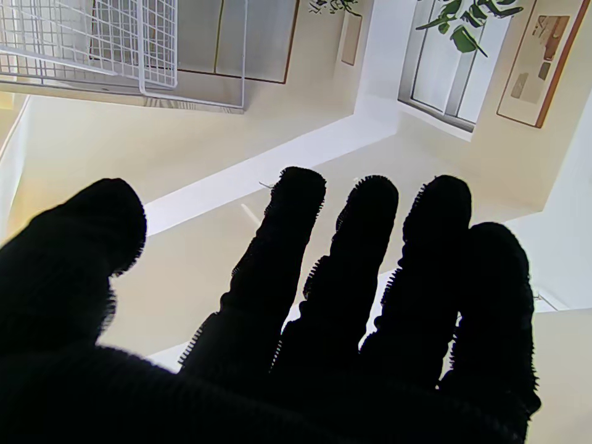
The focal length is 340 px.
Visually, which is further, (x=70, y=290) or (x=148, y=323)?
(x=148, y=323)

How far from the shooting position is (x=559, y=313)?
0.493 meters

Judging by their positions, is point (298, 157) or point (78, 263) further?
point (298, 157)

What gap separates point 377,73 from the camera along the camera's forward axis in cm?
48.9

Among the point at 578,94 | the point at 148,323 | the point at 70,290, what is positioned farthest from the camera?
the point at 148,323

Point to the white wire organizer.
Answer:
(63, 43)

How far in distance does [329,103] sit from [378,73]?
81mm

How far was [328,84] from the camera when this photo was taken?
0.496m

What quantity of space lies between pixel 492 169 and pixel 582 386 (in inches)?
13.83

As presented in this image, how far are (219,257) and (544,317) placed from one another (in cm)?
50.9

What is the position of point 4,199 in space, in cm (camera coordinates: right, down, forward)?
(-56.4, -4.4, 64.4)

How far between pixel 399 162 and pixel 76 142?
55.3cm

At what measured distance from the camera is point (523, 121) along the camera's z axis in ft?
1.567

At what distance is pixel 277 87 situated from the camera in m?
0.506

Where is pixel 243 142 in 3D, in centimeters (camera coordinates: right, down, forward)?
(-8.1, -12.3, 52.4)

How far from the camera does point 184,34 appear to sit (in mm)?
521

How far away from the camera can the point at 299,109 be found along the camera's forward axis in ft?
1.655

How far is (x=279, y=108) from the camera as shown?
509 mm
